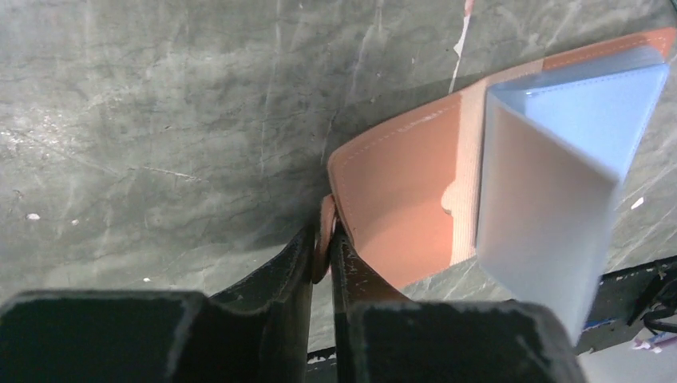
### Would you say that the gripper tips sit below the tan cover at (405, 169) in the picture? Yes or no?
Yes.

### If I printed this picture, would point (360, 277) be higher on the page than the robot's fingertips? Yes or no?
No.

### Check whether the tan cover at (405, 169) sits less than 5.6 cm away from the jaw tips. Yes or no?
Yes.

